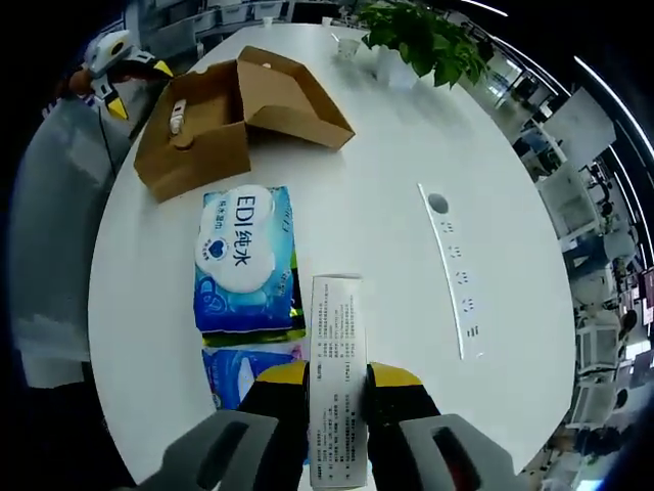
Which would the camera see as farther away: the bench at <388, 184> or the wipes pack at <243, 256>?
the bench

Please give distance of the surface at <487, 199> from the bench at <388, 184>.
25 cm

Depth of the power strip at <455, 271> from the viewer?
29 cm

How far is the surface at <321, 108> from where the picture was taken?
32 cm

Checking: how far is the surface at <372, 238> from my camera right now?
28 cm

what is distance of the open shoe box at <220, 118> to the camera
30 cm

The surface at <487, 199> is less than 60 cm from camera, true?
yes

